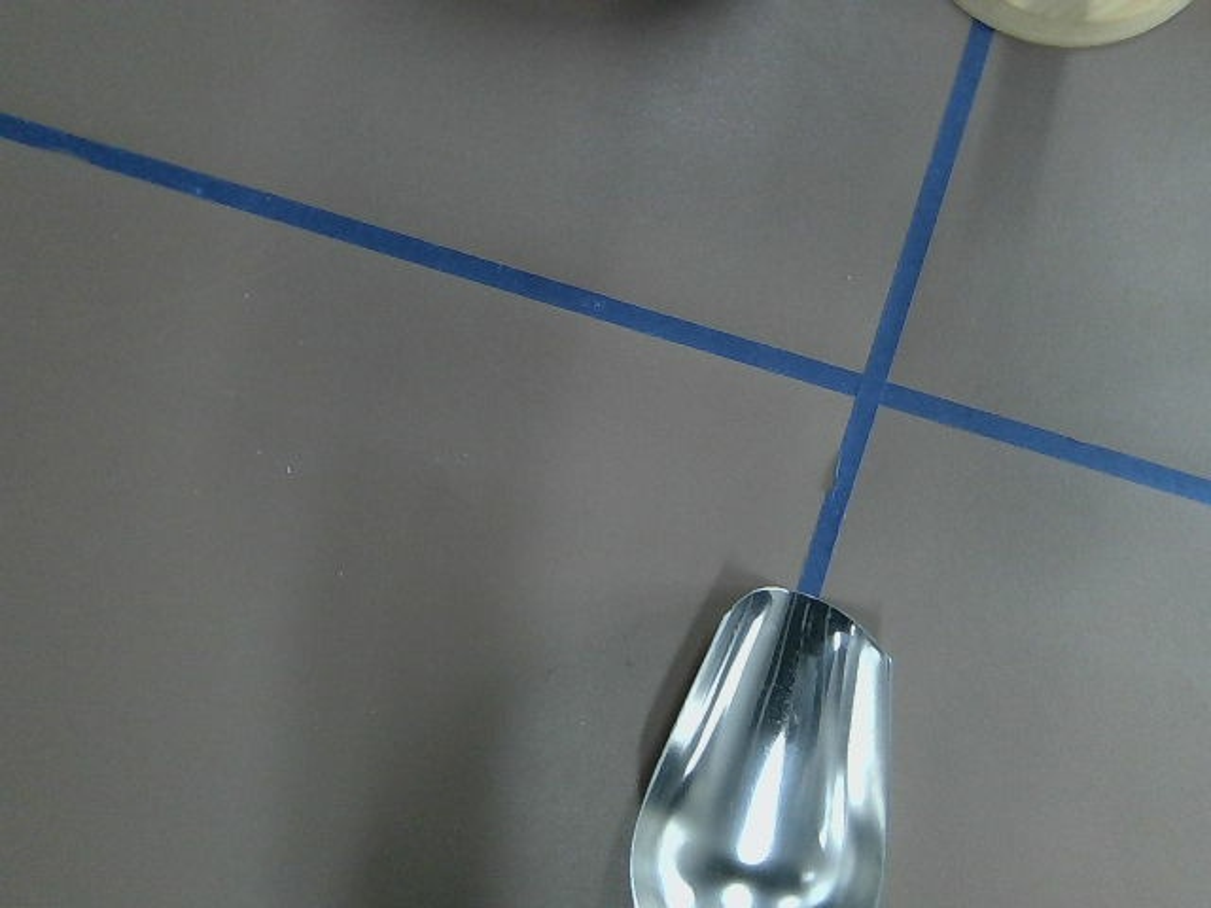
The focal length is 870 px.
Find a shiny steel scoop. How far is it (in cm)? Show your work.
Position in the image: (763, 814)
Edges: (665, 747), (886, 751)
Apparent size = sqrt((886 - 665)^2 + (751 - 747)^2) = 221 px
Physical size ≈ 9.0 cm
Depth = focal length * physical size / apparent size = 870 * 9.0 / 221 = 35.4 cm
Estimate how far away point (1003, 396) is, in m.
0.37
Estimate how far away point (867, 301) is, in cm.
36.3
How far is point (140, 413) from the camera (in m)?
0.36
